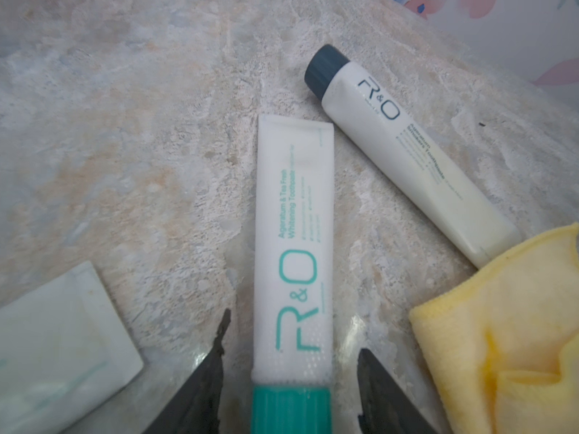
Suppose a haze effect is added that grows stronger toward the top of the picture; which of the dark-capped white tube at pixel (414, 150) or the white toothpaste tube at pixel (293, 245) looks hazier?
the dark-capped white tube
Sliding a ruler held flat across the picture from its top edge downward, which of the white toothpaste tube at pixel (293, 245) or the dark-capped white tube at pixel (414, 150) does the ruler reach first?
the dark-capped white tube
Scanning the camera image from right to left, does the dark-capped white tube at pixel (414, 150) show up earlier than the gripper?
yes
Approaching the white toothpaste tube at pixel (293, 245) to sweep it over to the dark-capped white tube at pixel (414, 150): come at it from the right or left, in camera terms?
left
